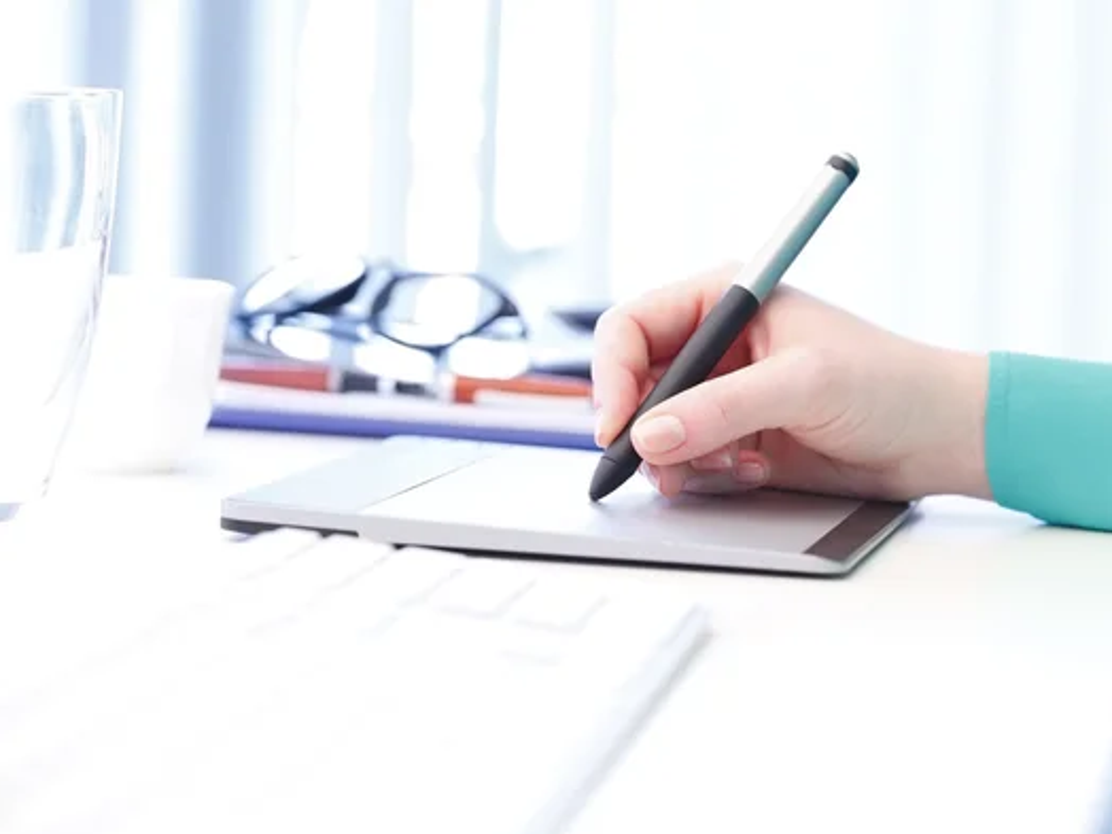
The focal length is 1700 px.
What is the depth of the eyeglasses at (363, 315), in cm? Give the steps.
Edges: (240, 296), (527, 336)
Physical span ≈ 18.4 cm
Span in the image = √((527 - 240)² + (336 - 296)²) = 290 px
Distance from the camera = focal length × physical span / span in the image = 1700 × 18.4 / 290 = 107.9 cm
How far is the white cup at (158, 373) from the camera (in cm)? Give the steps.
Edges: (173, 277), (129, 473)
Physical span ≈ 9.1 cm
Span in the image = √((173 - 129)² + (473 - 277)²) = 201 px
Distance from the camera = focal length × physical span / span in the image = 1700 × 9.1 / 201 = 77.0 cm
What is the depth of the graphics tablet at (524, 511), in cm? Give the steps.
Edges: (271, 481), (890, 533)
Physical span ≈ 23.7 cm
Span in the image = √((890 - 271)² + (533 - 481)²) = 621 px
Distance from the camera = focal length × physical span / span in the image = 1700 × 23.7 / 621 = 64.9 cm
